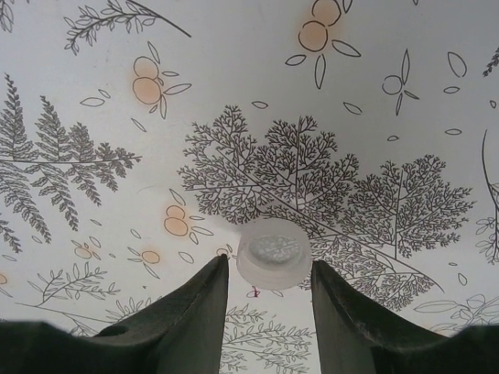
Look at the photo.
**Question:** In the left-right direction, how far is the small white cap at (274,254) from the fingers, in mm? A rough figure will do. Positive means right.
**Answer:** 2

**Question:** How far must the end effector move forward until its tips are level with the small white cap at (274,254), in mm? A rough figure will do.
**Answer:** 12

